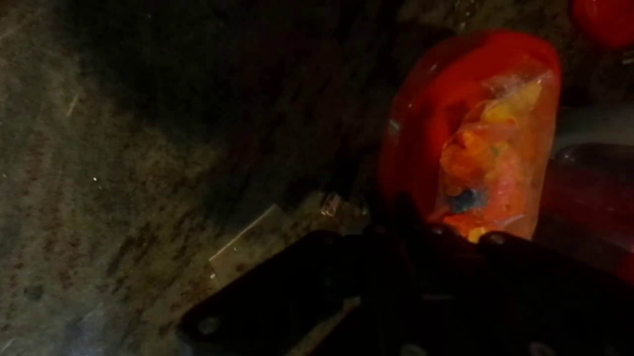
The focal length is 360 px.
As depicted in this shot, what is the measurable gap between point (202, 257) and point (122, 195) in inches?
3.10

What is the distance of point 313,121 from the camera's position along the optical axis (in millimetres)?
294

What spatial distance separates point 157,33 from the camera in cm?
21.5

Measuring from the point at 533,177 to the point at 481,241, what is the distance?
0.09m

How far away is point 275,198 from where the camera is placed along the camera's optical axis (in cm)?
30.1

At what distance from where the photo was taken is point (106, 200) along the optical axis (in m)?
0.23

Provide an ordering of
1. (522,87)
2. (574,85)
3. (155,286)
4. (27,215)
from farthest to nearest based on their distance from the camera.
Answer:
(574,85)
(155,286)
(27,215)
(522,87)

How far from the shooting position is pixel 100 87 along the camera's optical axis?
0.21m

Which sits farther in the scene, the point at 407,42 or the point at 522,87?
the point at 407,42

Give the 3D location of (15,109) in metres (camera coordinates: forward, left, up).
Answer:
(0.194, 0.162, 0.037)

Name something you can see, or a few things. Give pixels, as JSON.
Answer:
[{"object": "crinkly clear plastic pack", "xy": [490, 165]}]

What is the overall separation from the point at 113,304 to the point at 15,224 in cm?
8.5

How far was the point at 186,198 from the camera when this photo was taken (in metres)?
0.26

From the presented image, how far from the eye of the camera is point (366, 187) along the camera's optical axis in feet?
1.16

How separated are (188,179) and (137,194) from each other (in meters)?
0.03

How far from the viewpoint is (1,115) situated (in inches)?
7.54

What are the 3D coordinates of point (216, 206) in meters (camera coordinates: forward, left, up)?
(0.275, 0.078, -0.021)
